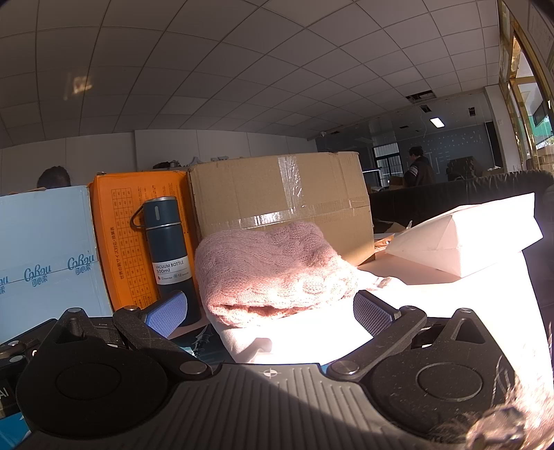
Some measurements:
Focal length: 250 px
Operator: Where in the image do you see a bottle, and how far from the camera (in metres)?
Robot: (170,253), 0.40 m
